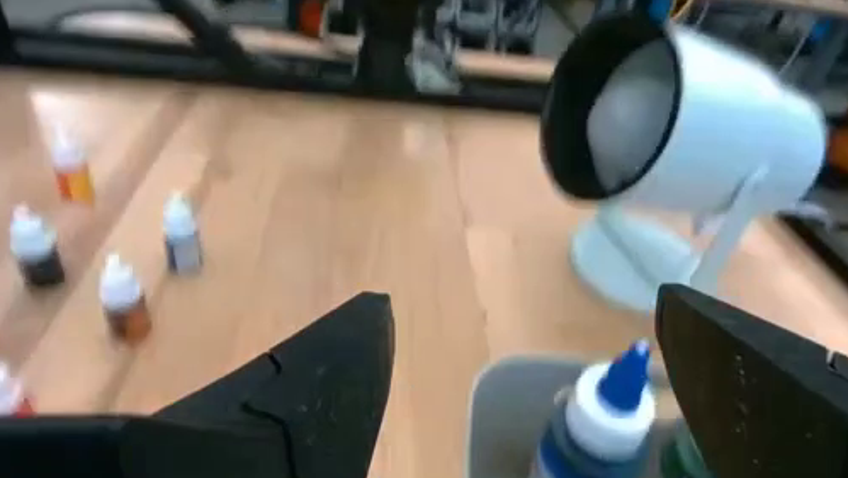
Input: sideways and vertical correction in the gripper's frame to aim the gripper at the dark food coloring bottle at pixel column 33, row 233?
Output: 10 in to the left and 2 in down
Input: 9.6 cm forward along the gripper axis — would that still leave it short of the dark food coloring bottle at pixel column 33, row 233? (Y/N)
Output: Y
